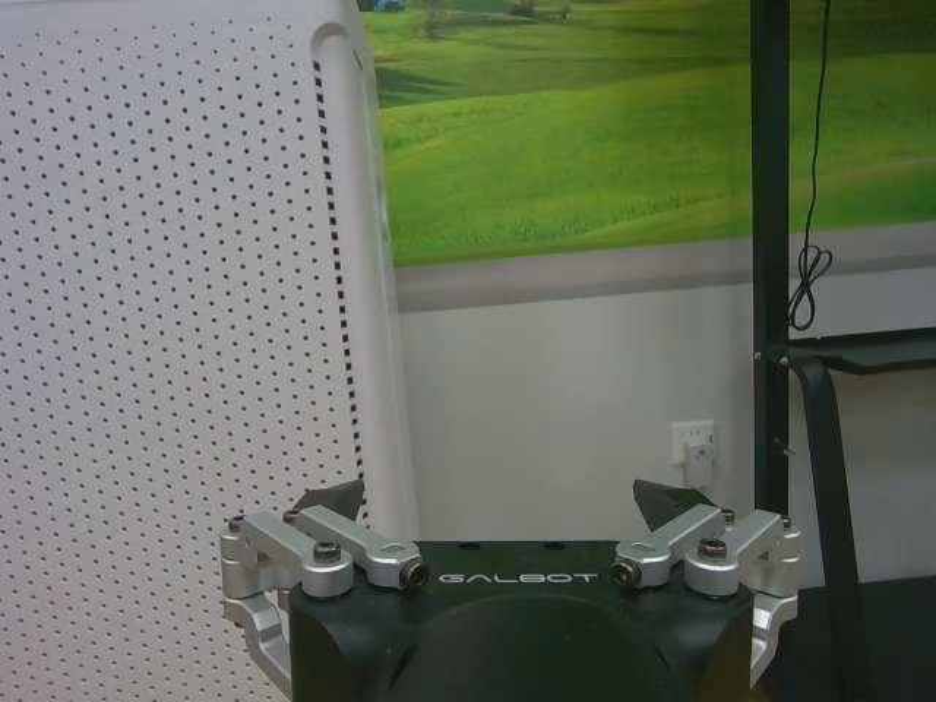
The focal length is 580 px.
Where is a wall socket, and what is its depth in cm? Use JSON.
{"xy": [688, 432], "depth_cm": 111.3}
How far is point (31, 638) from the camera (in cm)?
59.3
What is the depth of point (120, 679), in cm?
60.2
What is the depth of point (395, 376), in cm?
69.0
